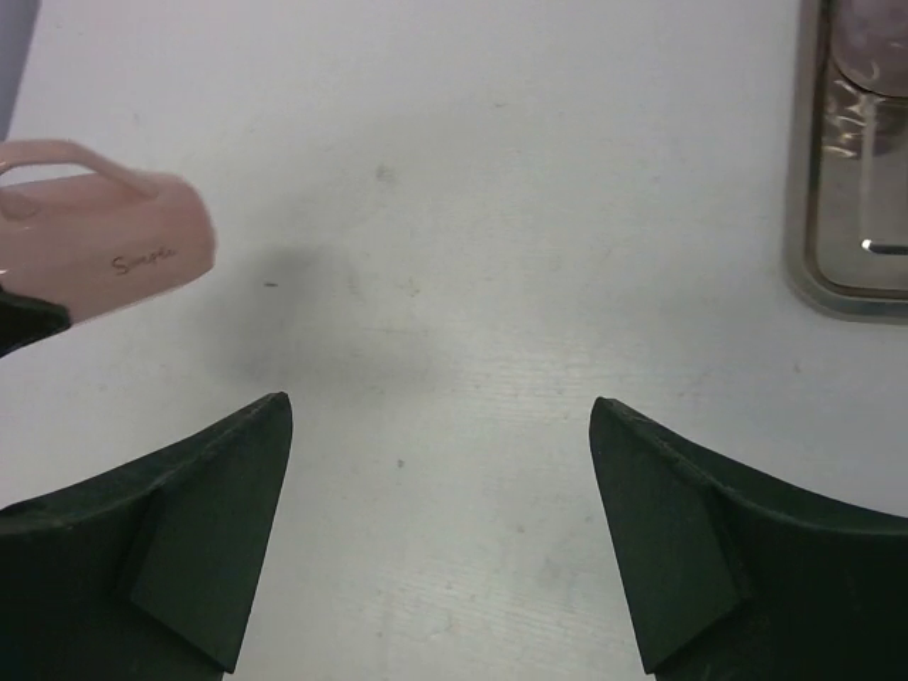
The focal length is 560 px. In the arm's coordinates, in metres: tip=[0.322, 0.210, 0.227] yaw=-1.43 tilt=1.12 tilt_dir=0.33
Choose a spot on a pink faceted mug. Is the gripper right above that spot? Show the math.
Pink faceted mug: at (95, 241)
Where the gripper would land: (570, 442)
Gap right in the picture ~ -0.220 m
Gap up in the picture ~ 0.100 m
Picture right, in the arm's axes = (cos(yaw), sin(yaw)) = (cos(-1.43), sin(-1.43)) = (0.140, -0.990)
Picture up, in the arm's axes = (-sin(yaw), cos(yaw)) = (0.990, 0.140)
Move = gap right * picture right + gap up * picture up = -0.220 * (0.140, -0.990) + 0.100 * (0.990, 0.140) = (0.068, 0.232) m
Goal = tip + move = (0.322, 0.210) + (0.068, 0.232) = (0.390, 0.442) m
Distance to move = sqrt(0.068**2 + 0.232**2) = 0.242 m
Lined up (within 0.02 m)? 0.242 >= 0.02, so no
